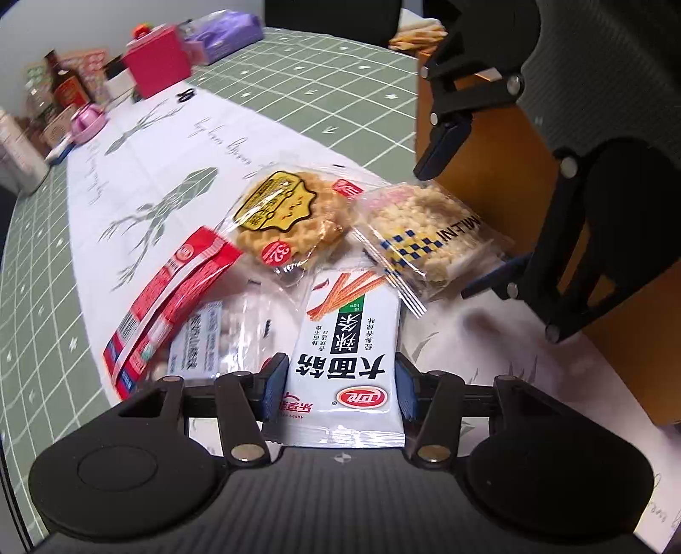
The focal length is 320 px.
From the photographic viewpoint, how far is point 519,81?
0.286ft

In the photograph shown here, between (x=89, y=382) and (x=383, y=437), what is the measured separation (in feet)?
0.819

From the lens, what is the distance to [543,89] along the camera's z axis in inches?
3.10

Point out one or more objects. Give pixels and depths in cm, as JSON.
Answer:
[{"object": "red box", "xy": [155, 66], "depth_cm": 43.5}, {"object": "orange box", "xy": [514, 176], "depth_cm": 16.0}, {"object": "table", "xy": [297, 89], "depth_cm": 36.7}, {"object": "red sausage pack", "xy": [170, 293], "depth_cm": 19.3}, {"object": "round waffle packet", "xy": [285, 217], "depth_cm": 21.5}, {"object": "purple pack", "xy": [221, 30], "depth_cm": 46.7}]

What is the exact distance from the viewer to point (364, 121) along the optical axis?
307mm

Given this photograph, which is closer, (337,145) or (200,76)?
(337,145)

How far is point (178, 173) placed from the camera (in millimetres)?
311

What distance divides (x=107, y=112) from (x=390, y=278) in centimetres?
78.8

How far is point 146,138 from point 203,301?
0.357m

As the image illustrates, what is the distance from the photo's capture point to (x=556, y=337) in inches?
4.17

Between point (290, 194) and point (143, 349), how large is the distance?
0.151 metres

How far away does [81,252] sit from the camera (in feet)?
0.919

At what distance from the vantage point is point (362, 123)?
11.99 inches

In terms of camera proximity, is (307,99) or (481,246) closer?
(481,246)

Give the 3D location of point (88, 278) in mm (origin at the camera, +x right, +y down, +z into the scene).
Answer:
(-267, -7, 258)

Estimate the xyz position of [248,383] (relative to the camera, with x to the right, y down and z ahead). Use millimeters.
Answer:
(-33, 35, 106)

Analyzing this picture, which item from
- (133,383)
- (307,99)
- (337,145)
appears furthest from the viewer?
(307,99)

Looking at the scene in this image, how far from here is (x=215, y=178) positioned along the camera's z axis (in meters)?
0.293
